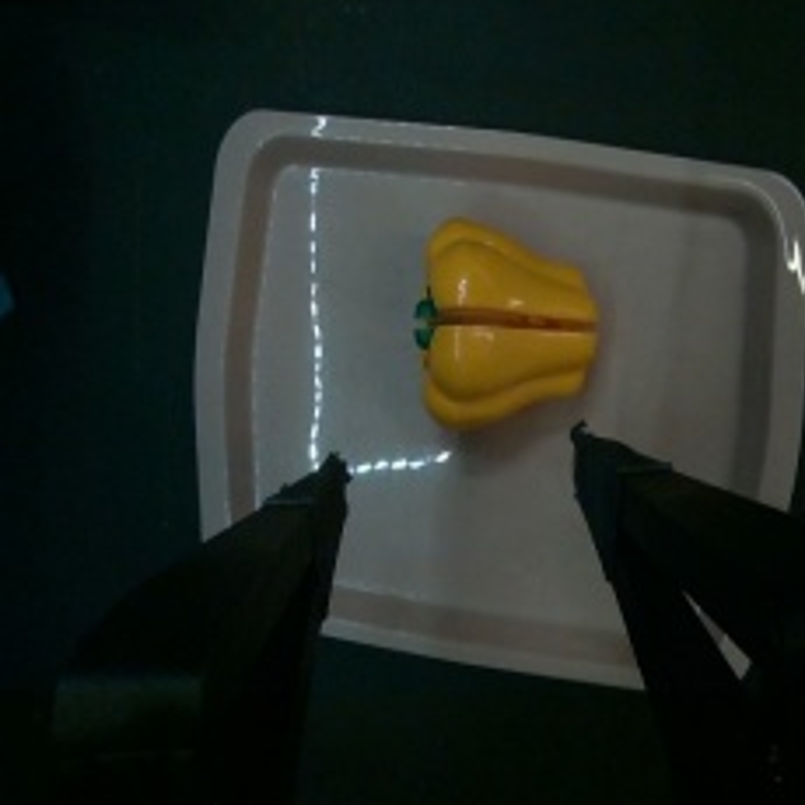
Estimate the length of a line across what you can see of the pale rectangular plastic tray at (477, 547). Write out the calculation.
Real size: about 22.3 cm
Edge pixels: (199, 363), (796, 438)
Size in the image = sqrt((796 - 199)^2 + (438 - 363)^2) = 602 px
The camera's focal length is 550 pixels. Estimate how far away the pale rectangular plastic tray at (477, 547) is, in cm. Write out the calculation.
Distance = focal length * real size / size in the image = 550 * 22.3 / 602 = 20.4 cm
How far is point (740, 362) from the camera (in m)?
0.204
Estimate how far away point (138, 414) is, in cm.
22.5
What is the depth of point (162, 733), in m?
0.068
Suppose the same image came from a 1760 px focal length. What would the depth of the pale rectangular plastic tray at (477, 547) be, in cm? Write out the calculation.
Distance = focal length * real size / size in the image = 1760 * 22.3 / 602 = 65.2 cm
